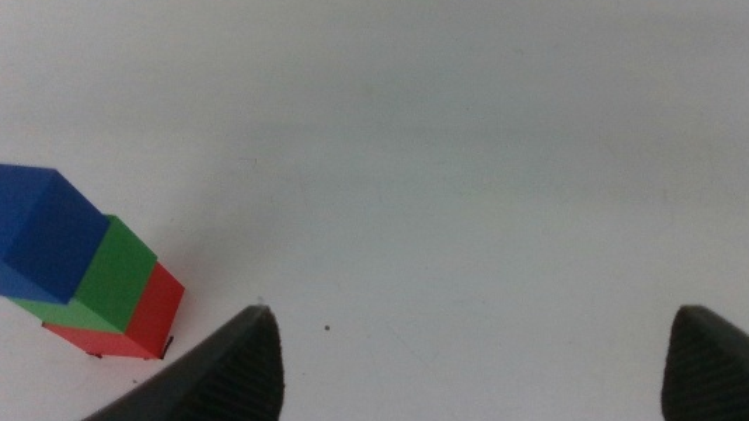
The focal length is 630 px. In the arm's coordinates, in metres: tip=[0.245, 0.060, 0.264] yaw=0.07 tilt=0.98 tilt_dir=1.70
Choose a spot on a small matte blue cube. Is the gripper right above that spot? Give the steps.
Small matte blue cube: pixel (48, 223)
Spot straight below the gripper: below the picture
Offset right in the picture ≈ -0.210 m
Offset up in the picture ≈ 0.121 m
Picture right, in the arm's axes = (cos(yaw), sin(yaw)) = (cos(0.07), sin(0.07)) = (0.998, 0.070)
Picture up, in the arm's axes = (-sin(yaw), cos(yaw)) = (-0.070, 0.998)
Move = offset right * picture right + offset up * picture up = -0.210 * (0.998, 0.070) + 0.121 * (-0.070, 0.998) = (-0.218, 0.106) m
New position = tip + move = (0.245, 0.060) + (-0.218, 0.106) = (0.027, 0.166) m
Length of the move = sqrt((-0.218)^2 + 0.106^2) = 0.242 m
Lined up (within 0.02 m)? 0.242 >= 0.02, so no
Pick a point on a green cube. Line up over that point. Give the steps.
Green cube: pixel (97, 310)
Spot straight below the gripper: below the picture
Offset right in the picture ≈ -0.209 m
Offset up in the picture ≈ 0.101 m
Picture right, in the arm's axes = (cos(yaw), sin(yaw)) = (cos(0.07), sin(0.07)) = (0.998, 0.070)
Picture up, in the arm's axes = (-sin(yaw), cos(yaw)) = (-0.070, 0.998)
Move = offset right * picture right + offset up * picture up = -0.209 * (0.998, 0.070) + 0.101 * (-0.070, 0.998) = (-0.216, 0.086) m
New position = tip + move = (0.245, 0.060) + (-0.216, 0.086) = (0.029, 0.146) m
Length of the move = sqrt((-0.216)^2 + 0.086^2) = 0.232 m
Lined up before the move (within 0.02 m)? 0.232 >= 0.02, so no
